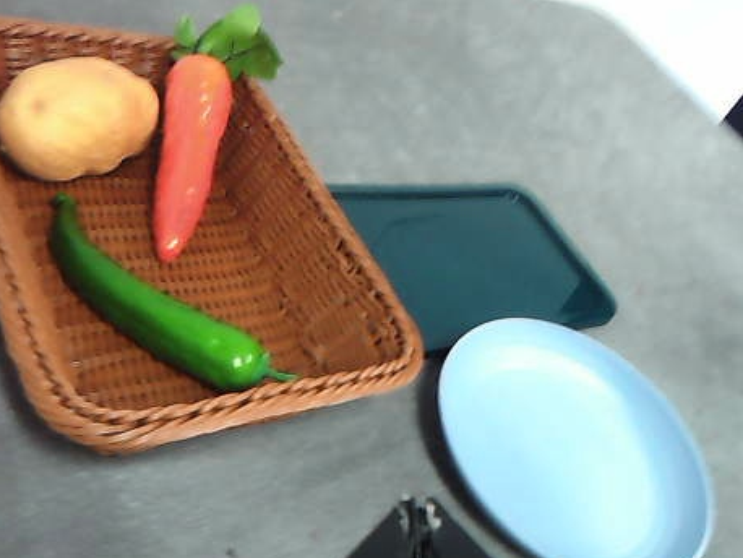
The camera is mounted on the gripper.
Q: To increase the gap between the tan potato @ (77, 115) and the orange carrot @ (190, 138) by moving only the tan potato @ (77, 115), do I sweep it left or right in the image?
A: left
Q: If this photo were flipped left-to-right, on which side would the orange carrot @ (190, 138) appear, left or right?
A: right
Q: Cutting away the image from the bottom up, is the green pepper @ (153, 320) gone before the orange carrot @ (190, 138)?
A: yes
